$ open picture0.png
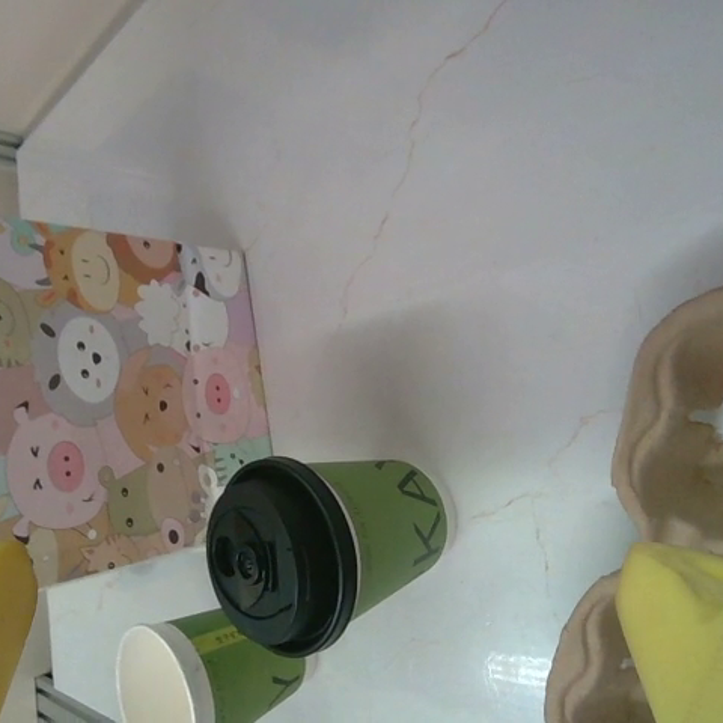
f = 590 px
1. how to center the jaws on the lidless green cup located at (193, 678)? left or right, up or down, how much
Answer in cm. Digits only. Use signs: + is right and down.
-7.3, +23.7
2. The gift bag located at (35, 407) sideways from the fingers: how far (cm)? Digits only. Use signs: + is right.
-15.3
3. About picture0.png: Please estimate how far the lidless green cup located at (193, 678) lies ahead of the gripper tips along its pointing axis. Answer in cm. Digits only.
14.6
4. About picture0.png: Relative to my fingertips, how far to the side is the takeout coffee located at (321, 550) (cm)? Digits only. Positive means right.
-0.1
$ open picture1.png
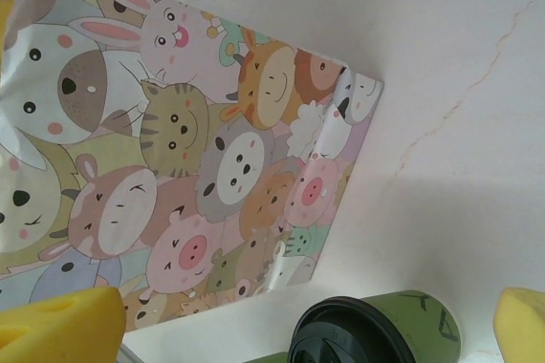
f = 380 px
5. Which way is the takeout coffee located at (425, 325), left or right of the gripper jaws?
right
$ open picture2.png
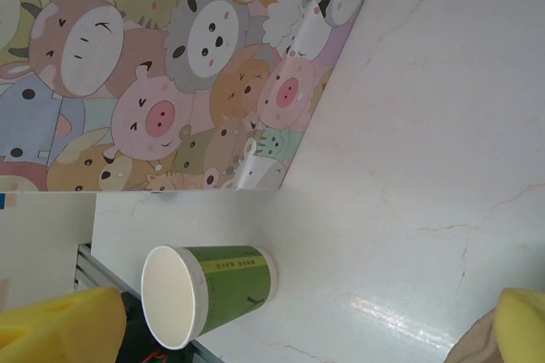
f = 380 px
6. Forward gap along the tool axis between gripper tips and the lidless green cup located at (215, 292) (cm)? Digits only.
16.7
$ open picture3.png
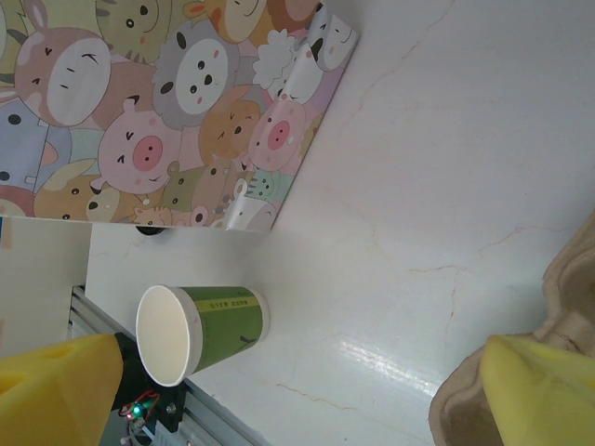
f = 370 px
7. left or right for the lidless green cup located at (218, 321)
left
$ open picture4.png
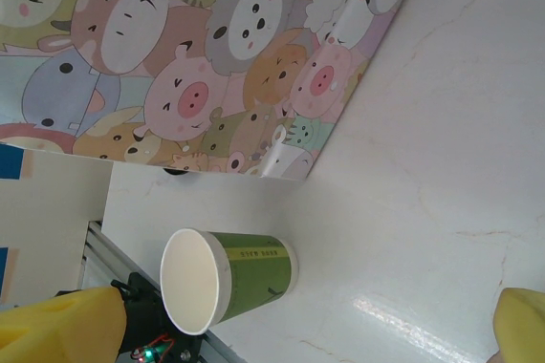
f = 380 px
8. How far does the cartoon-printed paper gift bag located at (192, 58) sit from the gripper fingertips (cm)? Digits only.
18.2
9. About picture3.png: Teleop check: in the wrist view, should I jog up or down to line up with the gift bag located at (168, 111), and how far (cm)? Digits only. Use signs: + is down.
-3.0
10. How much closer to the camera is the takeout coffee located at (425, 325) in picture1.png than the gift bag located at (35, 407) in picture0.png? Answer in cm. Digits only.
7.5
